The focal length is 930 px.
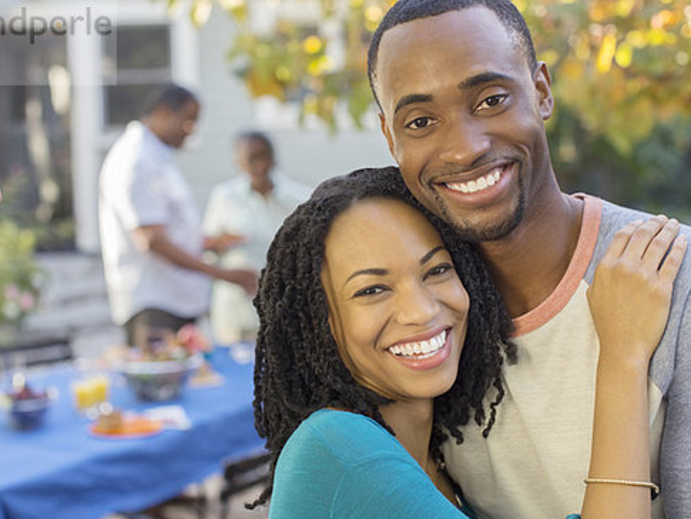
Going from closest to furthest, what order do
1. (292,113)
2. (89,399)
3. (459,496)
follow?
(459,496) → (89,399) → (292,113)

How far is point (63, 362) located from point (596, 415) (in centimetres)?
427

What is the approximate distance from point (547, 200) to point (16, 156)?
10334mm

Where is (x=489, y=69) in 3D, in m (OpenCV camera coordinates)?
(0.24, -0.32, 1.57)

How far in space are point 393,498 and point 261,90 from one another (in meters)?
2.98

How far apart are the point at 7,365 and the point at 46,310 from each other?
14.2 ft

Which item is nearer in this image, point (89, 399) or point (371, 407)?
point (371, 407)

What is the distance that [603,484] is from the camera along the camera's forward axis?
151cm

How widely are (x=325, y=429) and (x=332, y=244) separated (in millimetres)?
357

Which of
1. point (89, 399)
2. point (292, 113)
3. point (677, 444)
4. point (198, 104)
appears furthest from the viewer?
point (292, 113)

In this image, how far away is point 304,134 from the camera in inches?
398

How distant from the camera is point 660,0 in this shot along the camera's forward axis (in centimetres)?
395

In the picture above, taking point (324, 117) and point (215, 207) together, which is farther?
point (215, 207)

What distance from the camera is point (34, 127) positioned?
11.0 m

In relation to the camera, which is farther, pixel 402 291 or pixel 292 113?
pixel 292 113

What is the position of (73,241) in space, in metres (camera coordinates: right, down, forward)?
(-3.18, -0.21, 10.81)

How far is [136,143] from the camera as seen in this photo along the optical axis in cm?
536

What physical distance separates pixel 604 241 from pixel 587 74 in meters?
2.27

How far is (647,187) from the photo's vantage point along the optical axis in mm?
14278

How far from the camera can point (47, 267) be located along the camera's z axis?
10.2 meters

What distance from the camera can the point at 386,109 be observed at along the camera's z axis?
1686 millimetres

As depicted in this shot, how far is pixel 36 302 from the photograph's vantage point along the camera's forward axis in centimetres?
812

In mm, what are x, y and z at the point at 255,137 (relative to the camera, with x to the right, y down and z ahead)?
(-603, -818, 6242)
